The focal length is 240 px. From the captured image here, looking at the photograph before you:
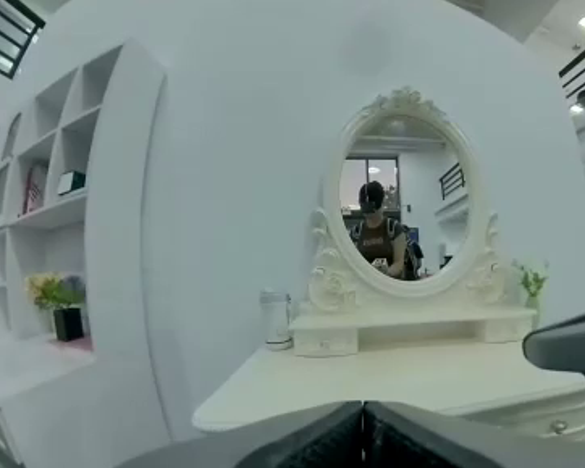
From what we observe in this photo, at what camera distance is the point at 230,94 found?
93.3 cm

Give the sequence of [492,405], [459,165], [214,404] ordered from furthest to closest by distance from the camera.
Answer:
1. [459,165]
2. [214,404]
3. [492,405]

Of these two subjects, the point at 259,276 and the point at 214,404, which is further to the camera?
the point at 259,276

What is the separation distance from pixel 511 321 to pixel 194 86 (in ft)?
4.725

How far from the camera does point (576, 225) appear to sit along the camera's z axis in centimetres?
57.4

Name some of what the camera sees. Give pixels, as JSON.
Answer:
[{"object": "oval mirror", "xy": [401, 213]}]

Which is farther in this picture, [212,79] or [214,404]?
[212,79]

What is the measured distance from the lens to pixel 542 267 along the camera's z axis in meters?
0.500

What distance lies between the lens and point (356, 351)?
1.891ft

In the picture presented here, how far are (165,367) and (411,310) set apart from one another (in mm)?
930

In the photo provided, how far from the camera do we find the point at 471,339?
555 millimetres

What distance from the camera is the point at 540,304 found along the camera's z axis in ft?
1.837

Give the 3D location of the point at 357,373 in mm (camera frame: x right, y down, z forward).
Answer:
(133, 306, 461)

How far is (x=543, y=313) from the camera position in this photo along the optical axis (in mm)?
555

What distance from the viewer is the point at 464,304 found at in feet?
2.018

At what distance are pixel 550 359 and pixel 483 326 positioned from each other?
1.985ft

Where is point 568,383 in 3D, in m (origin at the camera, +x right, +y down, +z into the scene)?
(0.495, 0.261, 0.206)

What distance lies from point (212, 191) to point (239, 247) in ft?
0.753
